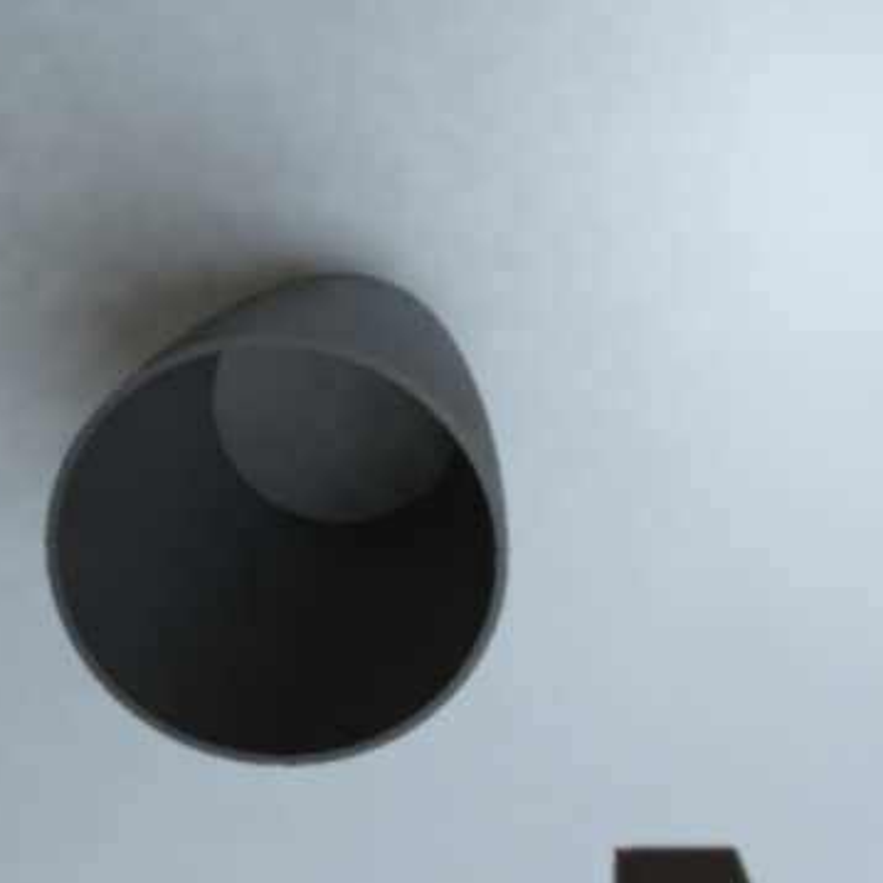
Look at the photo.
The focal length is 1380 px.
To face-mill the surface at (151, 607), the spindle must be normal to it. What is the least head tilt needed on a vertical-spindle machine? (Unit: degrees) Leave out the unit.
86

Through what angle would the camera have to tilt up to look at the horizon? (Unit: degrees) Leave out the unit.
71

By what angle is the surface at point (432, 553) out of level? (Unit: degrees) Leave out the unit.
83

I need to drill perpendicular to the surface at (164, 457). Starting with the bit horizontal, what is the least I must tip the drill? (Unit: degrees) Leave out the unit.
7

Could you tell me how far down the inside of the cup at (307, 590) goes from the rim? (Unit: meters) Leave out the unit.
0.07

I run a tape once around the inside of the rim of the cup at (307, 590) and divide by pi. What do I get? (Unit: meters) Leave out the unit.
0.05

